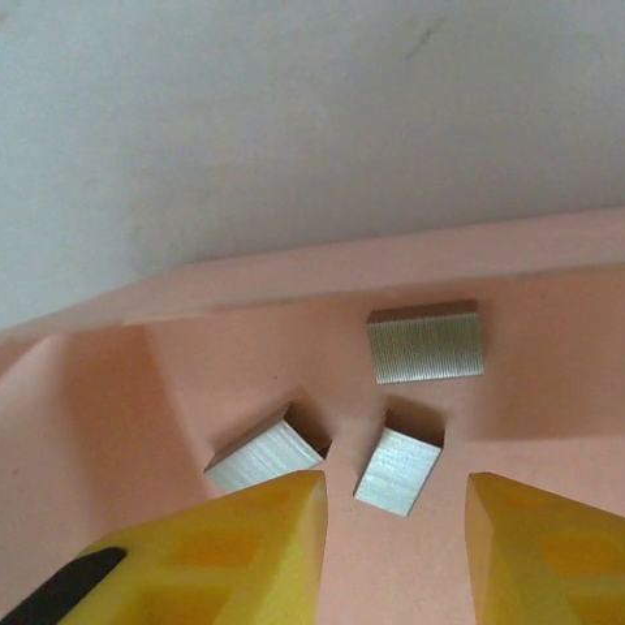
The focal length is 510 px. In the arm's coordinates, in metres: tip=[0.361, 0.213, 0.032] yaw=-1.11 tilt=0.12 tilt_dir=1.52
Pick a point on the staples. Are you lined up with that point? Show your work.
Staples: pixel (425, 343)
Spot straight below the gripper: (402, 459)
Error right in the picture ~ 0.003 m
Error up in the picture ~ 0.027 m
Picture right, in the arm's axes = (cos(yaw), sin(yaw)) = (cos(-1.11), sin(-1.11)) = (0.445, -0.896)
Picture up, in the arm's axes = (-sin(yaw), cos(yaw)) = (0.896, 0.445)
Move = error right * picture right + error up * picture up = 0.003 * (0.445, -0.896) + 0.027 * (0.896, 0.445) = (0.026, 0.009) m
Target = tip + move = (0.361, 0.213) + (0.026, 0.009) = (0.387, 0.222) m
Length of the move = sqrt(0.026**2 + 0.009**2) = 0.028 m
Lined up (within 0.02 m)? 0.028 >= 0.02, so no
